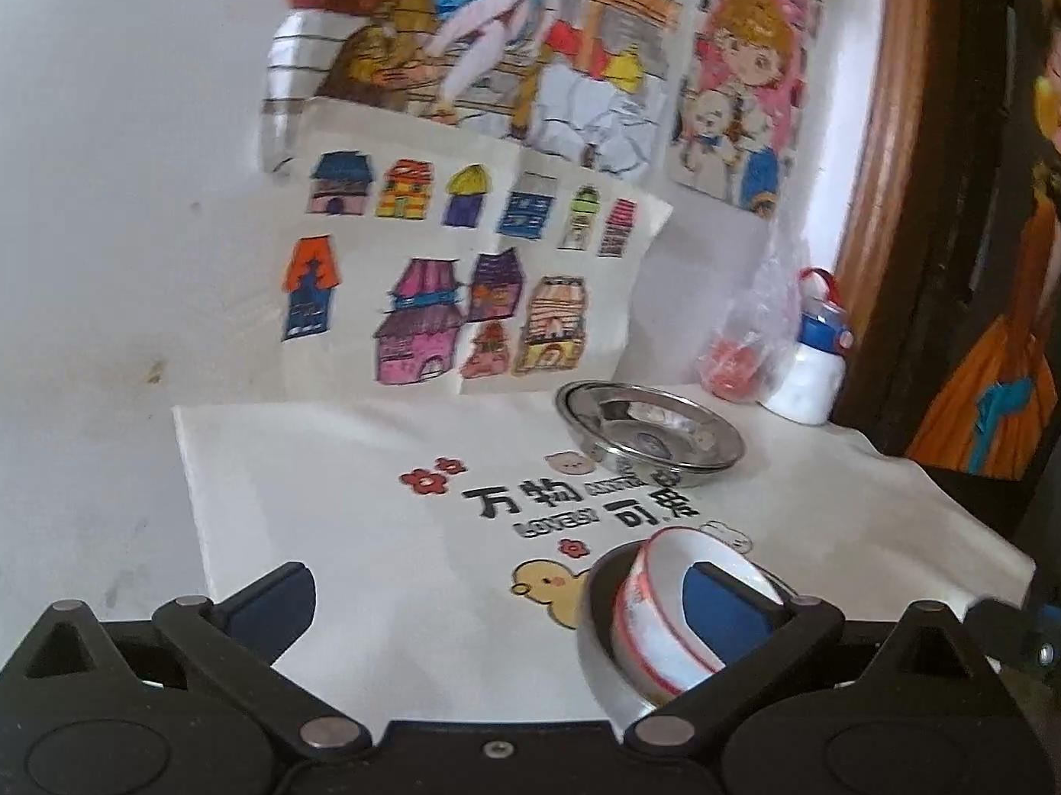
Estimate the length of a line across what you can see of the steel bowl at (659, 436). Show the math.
Actual size: about 15.9 cm
Opposite edges: (555, 406), (738, 461)
Apparent size = sqrt((738 - 555)^2 + (461 - 406)^2) = 191 px
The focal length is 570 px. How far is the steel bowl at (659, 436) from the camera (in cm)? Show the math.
Distance = focal length * actual size / apparent size = 570 * 15.9 / 191 = 47.5 cm
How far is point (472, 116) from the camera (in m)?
0.40
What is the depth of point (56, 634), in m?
0.07
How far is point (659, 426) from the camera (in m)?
0.52
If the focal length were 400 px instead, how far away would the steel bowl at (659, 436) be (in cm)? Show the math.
Distance = focal length * actual size / apparent size = 400 * 15.9 / 191 = 33.3 cm
